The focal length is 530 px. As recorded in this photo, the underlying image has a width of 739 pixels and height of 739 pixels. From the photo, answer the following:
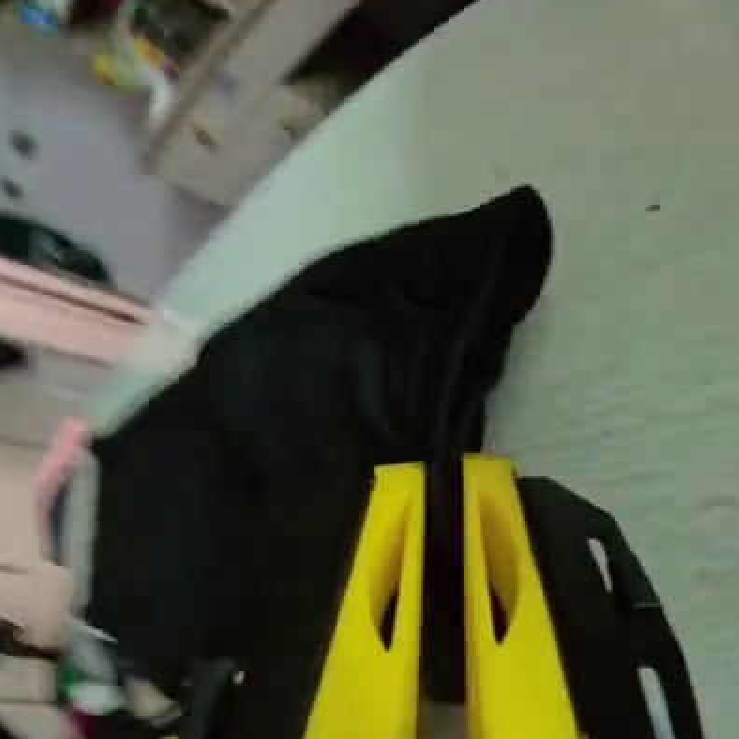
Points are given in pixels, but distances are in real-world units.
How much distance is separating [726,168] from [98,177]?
2.34 metres

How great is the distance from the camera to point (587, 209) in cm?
20.6

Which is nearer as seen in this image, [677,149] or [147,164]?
[677,149]

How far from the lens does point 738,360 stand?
0.460ft

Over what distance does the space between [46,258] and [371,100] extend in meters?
2.47

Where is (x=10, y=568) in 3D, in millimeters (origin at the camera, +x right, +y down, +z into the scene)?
(-2429, 1182, 2941)

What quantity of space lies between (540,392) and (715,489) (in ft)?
0.26

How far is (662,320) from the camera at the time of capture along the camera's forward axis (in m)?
0.17

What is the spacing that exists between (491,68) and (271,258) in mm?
226

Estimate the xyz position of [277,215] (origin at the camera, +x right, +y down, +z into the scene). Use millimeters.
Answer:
(-82, -134, 456)

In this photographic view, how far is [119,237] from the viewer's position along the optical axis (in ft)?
7.62

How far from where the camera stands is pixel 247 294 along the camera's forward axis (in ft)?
1.49

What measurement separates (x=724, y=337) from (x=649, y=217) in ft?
0.20

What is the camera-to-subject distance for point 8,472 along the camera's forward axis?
3.10m

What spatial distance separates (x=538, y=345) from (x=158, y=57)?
62.69 inches

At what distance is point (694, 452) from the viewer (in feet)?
0.47

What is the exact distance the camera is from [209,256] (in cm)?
57.3

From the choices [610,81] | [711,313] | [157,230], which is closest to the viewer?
[711,313]

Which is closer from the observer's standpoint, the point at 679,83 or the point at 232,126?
the point at 679,83

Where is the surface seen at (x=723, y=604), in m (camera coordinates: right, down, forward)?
(0.102, 0.066, 0.119)

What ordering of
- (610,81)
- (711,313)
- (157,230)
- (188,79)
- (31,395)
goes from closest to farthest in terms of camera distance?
(711,313)
(610,81)
(188,79)
(157,230)
(31,395)

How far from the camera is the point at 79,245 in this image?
7.604 ft

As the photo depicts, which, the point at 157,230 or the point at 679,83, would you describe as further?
the point at 157,230
